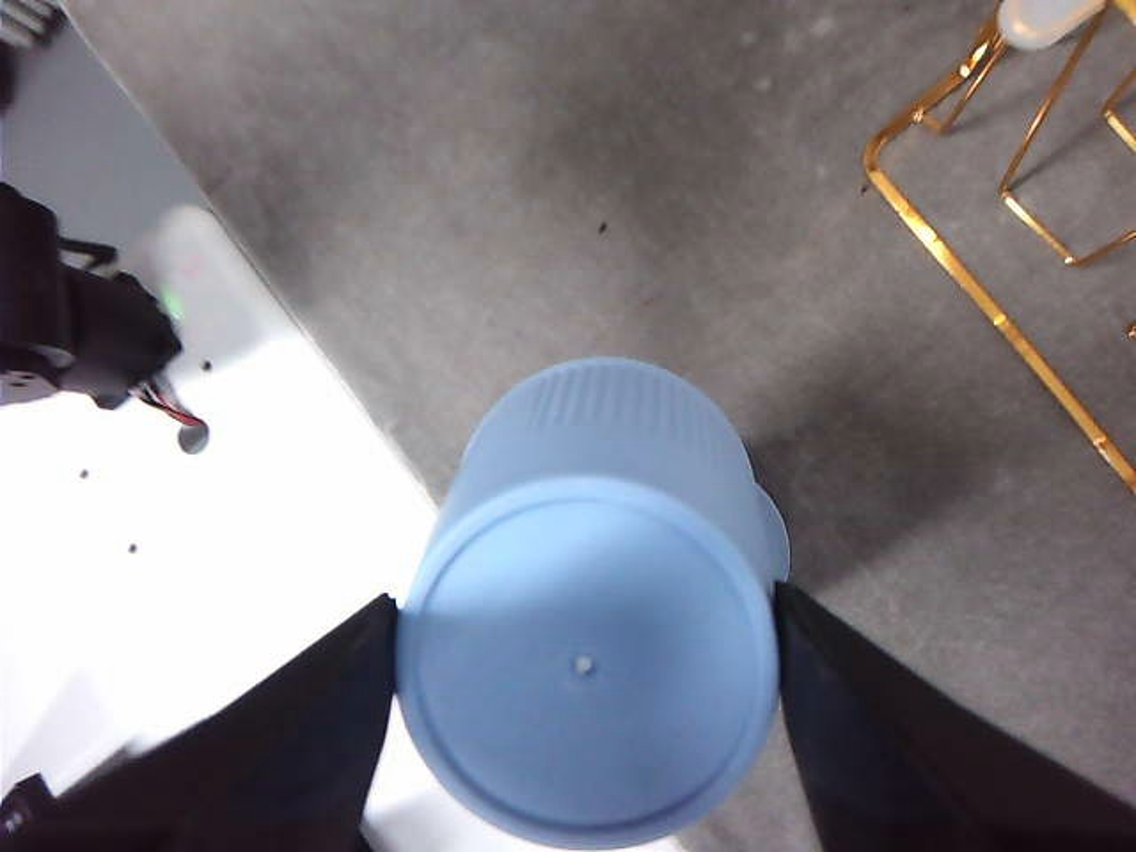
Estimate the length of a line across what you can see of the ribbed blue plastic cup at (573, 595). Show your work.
Real span: about 5.5 cm
Opposite edges: (432, 537), (779, 681)
Span in the image = sqrt((779 - 432)^2 + (681 - 537)^2) = 376 px
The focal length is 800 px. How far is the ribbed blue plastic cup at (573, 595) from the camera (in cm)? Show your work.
Distance = focal length * real span / span in the image = 800 * 5.5 / 376 = 11.7 cm
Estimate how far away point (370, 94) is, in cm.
42.2
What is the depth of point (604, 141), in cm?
39.5
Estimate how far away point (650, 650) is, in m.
0.118
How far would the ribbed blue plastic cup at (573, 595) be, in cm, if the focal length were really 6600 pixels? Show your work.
Distance = focal length * real span / span in the image = 6600 * 5.5 / 376 = 96.5 cm
